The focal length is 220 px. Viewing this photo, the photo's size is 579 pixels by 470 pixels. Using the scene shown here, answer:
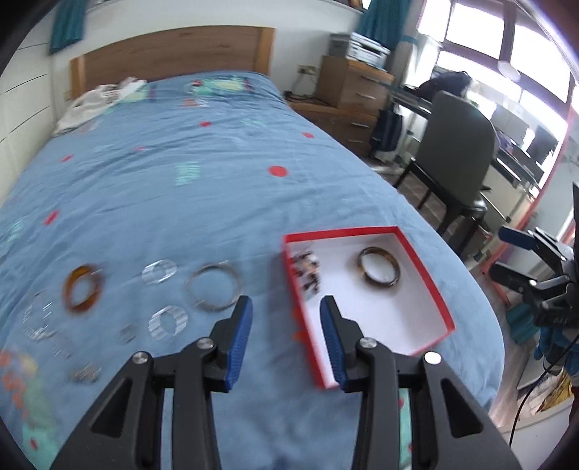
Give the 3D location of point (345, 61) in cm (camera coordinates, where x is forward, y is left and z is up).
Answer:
(117.5, -42.5, 132.7)

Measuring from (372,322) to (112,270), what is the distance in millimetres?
376

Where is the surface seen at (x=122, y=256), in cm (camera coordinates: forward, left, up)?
(26.6, 24.5, -1.9)

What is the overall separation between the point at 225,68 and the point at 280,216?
1.51 m

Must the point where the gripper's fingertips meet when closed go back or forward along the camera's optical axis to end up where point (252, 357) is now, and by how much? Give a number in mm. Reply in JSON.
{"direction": "forward", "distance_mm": 88}

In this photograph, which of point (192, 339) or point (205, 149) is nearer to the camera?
point (192, 339)

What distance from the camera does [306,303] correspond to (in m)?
0.28

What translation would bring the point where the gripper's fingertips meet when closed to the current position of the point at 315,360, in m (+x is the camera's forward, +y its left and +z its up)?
(0.081, -0.030, -0.089)

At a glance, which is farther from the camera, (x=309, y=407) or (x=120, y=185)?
(x=120, y=185)

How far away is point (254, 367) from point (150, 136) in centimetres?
69.7

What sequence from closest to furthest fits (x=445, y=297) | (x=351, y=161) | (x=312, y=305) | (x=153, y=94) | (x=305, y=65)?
(x=312, y=305), (x=445, y=297), (x=351, y=161), (x=153, y=94), (x=305, y=65)

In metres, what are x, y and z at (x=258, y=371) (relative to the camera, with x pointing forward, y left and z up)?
(0.209, 0.031, -0.137)

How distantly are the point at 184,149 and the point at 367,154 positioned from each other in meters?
1.77

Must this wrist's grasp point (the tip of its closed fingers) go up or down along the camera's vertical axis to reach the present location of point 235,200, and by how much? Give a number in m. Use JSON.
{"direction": "up", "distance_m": 0.112}

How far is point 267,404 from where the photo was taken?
0.19m

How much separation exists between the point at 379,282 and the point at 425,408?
0.28 meters

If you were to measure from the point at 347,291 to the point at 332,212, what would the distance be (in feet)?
0.54

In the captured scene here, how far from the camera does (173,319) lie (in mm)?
230

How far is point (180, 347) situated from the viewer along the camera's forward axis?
0.21m

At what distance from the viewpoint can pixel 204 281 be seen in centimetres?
27.3

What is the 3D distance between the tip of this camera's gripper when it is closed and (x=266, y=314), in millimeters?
138

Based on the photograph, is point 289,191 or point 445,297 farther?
point 289,191

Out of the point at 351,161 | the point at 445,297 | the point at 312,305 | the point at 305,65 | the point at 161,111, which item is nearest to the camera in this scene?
the point at 312,305

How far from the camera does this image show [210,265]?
0.29 metres

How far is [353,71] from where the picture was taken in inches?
47.24

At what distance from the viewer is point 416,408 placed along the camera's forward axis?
0.05 metres

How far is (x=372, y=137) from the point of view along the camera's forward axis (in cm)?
148.8
